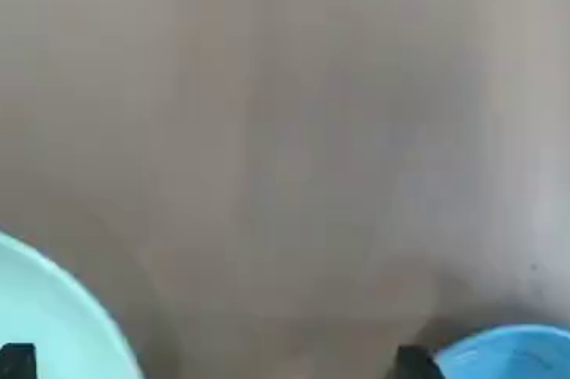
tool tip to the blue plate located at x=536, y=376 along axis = 0.155 m.
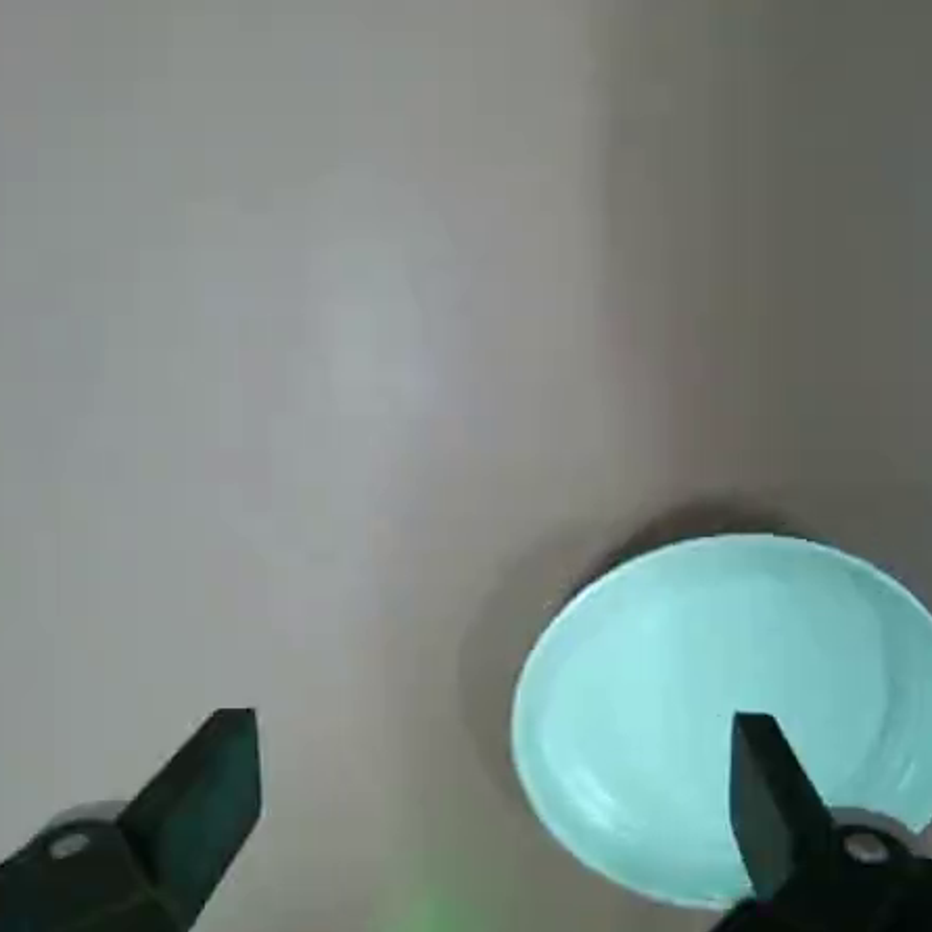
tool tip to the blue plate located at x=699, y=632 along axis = 0.195 m.
